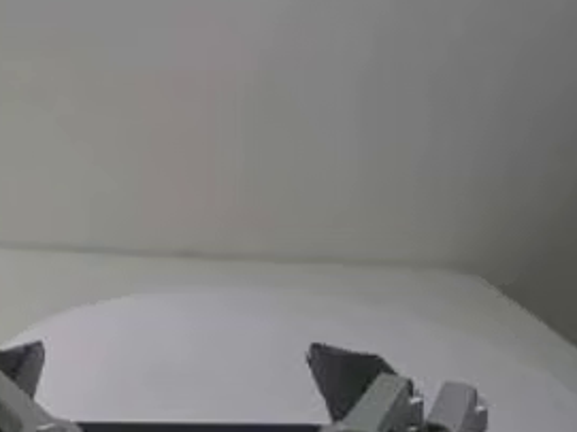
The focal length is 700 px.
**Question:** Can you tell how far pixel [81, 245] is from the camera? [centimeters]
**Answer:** Approximately 65.1cm.

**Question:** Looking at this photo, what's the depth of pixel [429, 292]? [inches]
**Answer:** Its depth is about 25.6in.

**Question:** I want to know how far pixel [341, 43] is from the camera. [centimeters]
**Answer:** It's roughly 64.9cm from the lens.

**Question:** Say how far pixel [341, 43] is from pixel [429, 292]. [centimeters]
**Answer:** approx 23.5cm

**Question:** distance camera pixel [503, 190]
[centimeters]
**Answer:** Close to 71.1cm.

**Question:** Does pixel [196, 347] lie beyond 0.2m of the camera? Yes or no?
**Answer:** yes

